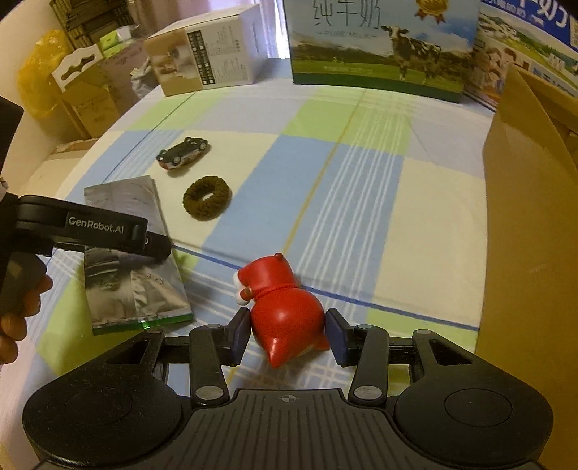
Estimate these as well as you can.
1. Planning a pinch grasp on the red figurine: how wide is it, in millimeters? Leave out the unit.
33
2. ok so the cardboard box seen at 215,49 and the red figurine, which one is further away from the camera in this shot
cardboard box
